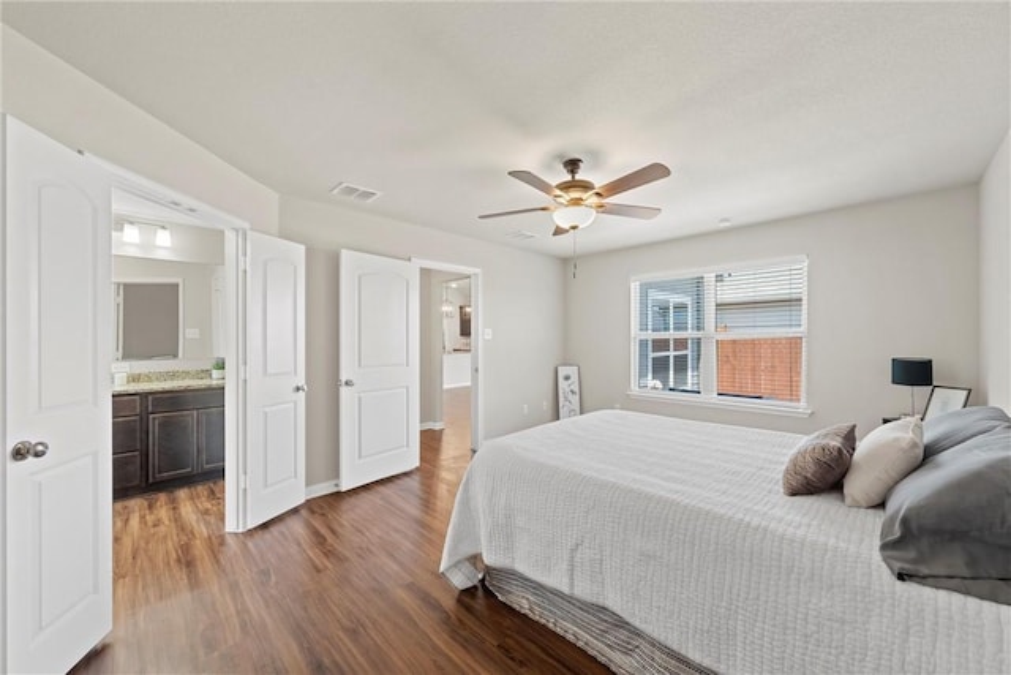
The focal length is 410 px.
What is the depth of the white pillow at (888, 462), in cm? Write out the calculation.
Opposite edges: (921, 421), (844, 502)
Physical size ≈ 39.9 cm
Size in pixels = √((921 - 844)² + (502 - 421)²) = 112 px
Distance from the camera = focal length × physical size / size in pixels = 410 × 39.9 / 112 = 146.1 cm
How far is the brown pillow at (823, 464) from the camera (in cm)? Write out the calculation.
Opposite edges: (787, 459), (852, 459)
Physical size ≈ 24.6 cm
Size in pixels = 852 - 787 = 65 px
Distance from the camera = focal length × physical size / size in pixels = 410 × 24.6 / 65 = 155.2 cm
